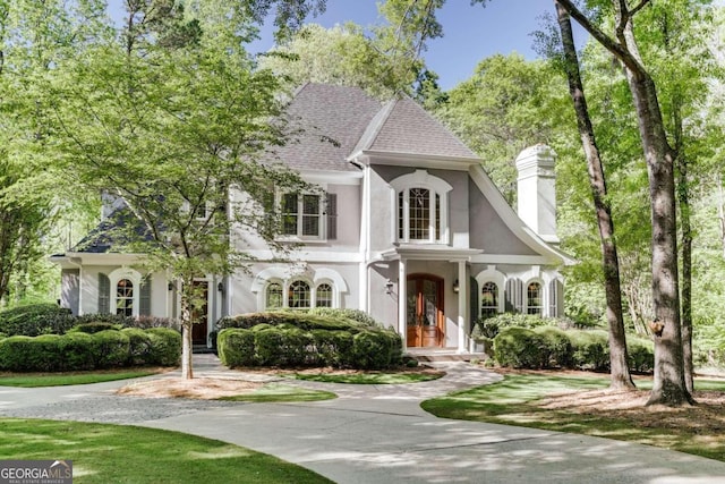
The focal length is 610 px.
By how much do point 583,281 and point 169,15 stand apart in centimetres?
2198

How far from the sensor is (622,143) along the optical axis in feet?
39.3

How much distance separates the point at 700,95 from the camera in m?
11.5

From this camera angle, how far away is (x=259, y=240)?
1891 centimetres

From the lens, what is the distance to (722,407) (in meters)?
9.39

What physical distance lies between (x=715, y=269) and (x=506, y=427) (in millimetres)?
15302

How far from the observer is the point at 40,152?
1212 centimetres

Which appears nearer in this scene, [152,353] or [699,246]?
[152,353]

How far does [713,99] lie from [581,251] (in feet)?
15.2

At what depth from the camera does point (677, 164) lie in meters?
11.5

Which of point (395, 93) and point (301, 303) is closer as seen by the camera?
point (395, 93)

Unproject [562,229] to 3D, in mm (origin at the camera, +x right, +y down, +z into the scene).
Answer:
(9370, -584, 28484)

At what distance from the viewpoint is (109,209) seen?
22.6m

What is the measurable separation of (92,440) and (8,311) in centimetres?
1374

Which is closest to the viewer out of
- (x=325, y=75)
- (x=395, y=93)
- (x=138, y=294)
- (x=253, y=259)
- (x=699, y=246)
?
(x=253, y=259)

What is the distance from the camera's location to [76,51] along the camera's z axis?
15.7 m

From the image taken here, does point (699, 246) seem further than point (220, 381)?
Yes

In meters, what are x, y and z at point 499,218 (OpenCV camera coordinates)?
(4.62, -0.80, 20.56)

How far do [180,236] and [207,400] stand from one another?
3.68m

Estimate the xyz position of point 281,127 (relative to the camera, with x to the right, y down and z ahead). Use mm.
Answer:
(-1730, -2444, 12984)

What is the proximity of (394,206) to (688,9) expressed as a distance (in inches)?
383

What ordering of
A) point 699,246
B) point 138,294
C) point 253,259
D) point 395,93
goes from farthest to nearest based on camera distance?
point 699,246 > point 138,294 > point 395,93 > point 253,259

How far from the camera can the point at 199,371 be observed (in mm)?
14617
